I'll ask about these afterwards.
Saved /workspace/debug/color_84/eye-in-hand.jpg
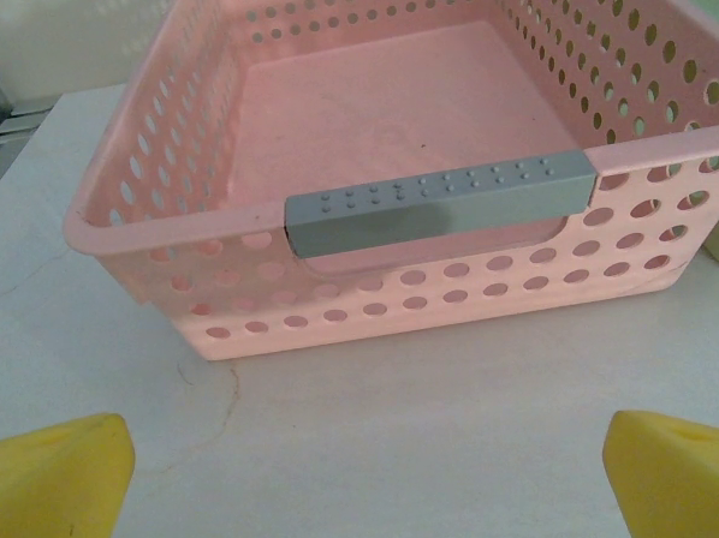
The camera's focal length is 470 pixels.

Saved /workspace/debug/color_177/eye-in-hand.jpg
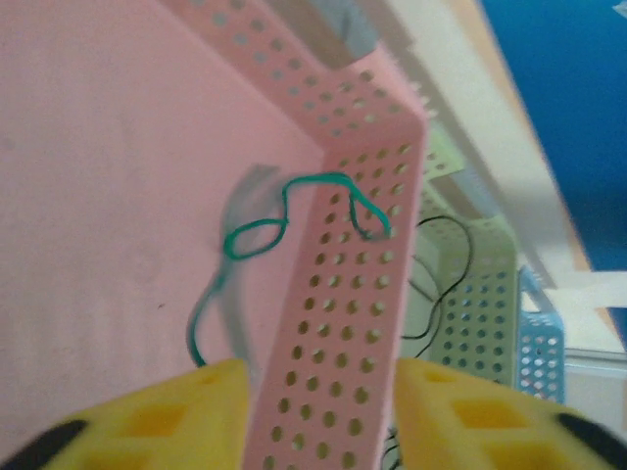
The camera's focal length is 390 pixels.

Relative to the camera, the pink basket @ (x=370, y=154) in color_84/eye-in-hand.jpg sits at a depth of 27 cm.
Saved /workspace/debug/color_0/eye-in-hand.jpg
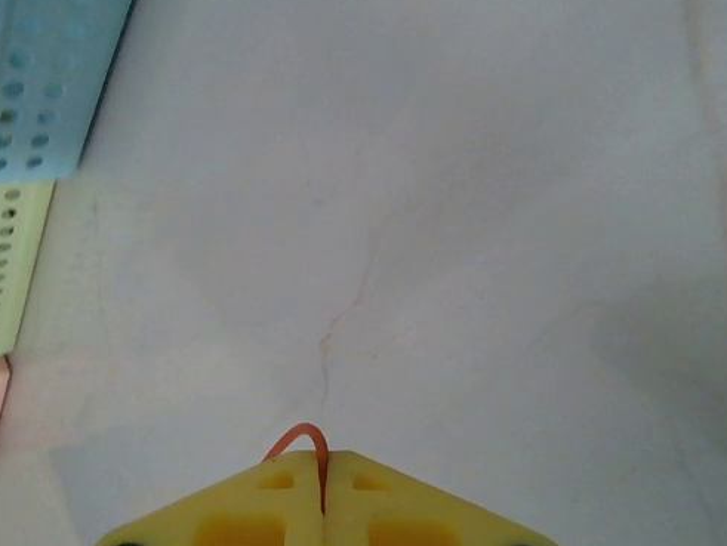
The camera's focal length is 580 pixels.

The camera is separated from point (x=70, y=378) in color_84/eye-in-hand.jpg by 20 cm.
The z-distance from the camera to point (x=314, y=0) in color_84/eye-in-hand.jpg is 34 cm.
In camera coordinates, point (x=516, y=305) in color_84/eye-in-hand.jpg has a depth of 18 cm.
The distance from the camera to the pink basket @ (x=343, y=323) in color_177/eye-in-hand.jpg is 22 cm.
